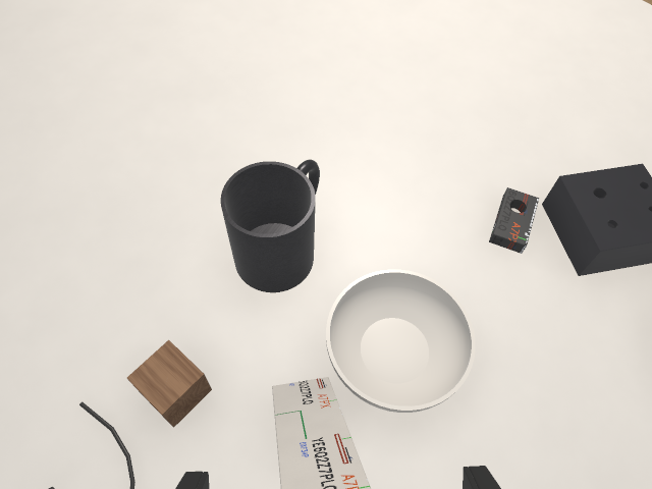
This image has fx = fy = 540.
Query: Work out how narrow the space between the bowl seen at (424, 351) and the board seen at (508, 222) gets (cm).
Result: 9.0 cm
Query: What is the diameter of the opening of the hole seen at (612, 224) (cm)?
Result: 0.9 cm
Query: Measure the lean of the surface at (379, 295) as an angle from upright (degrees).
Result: 49°
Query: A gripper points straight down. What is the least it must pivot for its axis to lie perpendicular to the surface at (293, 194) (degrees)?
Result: 90°
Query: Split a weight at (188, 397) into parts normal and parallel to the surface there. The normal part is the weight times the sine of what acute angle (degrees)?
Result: 0°
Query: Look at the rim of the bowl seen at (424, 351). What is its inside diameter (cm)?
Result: 11.1 cm
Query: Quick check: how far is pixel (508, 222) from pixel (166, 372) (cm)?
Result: 33.2 cm
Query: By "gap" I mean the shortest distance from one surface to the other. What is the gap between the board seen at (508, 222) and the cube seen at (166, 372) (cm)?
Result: 28.6 cm
